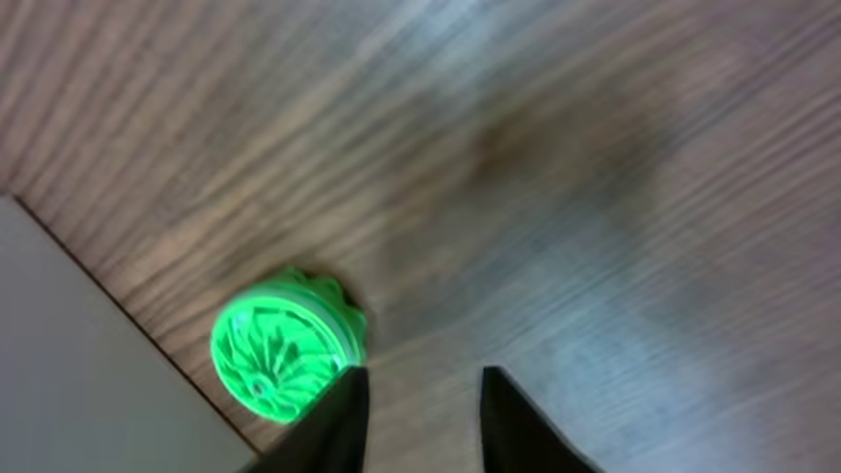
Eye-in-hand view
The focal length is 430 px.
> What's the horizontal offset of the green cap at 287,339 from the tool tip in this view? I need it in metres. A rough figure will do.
I'd say 0.04 metres to the left.
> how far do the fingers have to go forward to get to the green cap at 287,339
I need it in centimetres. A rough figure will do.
I'd say 4 centimetres.
